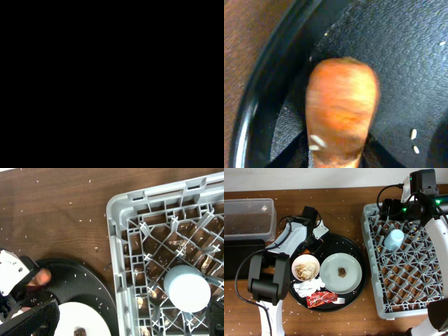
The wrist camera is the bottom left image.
Determine the axial distance between the fingertips and the cup @ (187, 287). In meters, please. Just the number.
0.103
Does the cup @ (187, 287) lie on the left-hand or right-hand side of the gripper?
right
